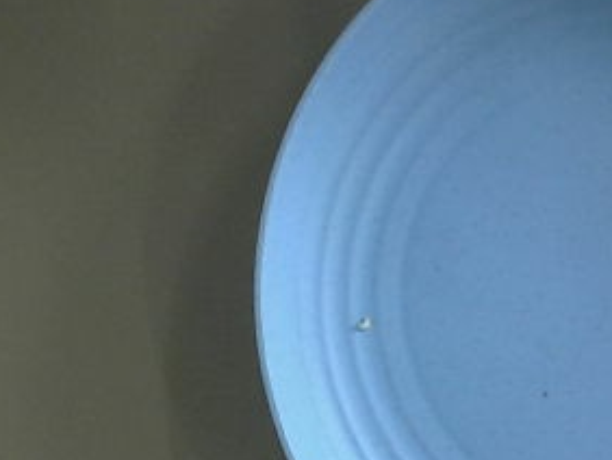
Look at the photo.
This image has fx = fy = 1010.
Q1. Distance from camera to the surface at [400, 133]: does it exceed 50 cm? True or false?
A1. false

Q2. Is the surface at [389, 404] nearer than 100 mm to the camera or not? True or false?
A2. false

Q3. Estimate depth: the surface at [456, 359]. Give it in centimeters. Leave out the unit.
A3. 29.8

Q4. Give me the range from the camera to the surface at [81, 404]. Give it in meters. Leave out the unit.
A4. 0.284

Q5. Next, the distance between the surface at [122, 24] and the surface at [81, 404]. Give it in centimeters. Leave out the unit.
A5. 11.2

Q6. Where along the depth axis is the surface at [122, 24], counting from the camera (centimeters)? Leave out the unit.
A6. 29.5

